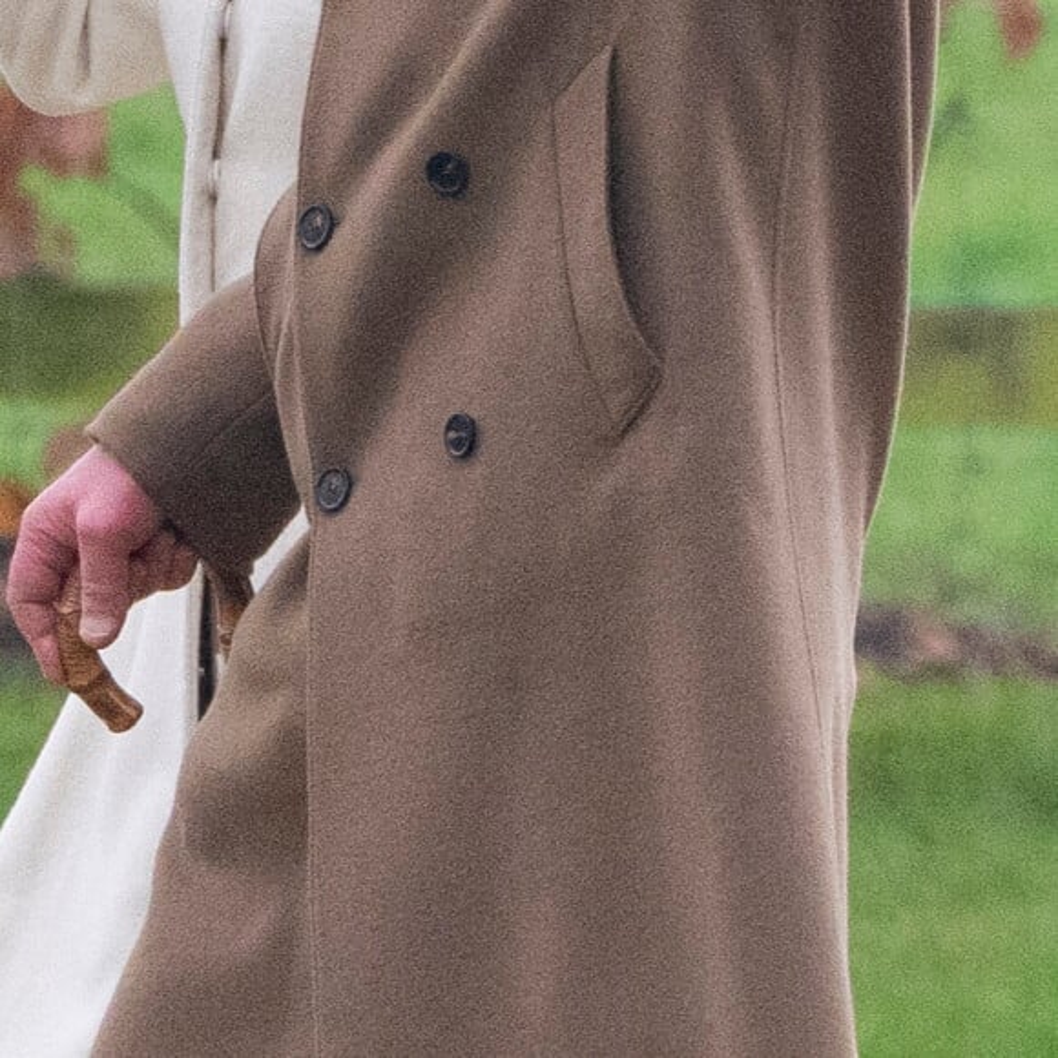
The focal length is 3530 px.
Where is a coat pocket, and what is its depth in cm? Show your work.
Location: (597, 245)
Edges: (579, 73), (622, 431)
Size in pixels = √((622 − 579)² + (431 − 73)²) = 361 px
True size ≈ 20.5 cm
Distance from the camera = focal length × true size / size in pixels = 3530 × 20.5 / 361 = 200.5 cm
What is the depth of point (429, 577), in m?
2.032
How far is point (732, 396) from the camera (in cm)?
200.8
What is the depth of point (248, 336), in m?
2.241
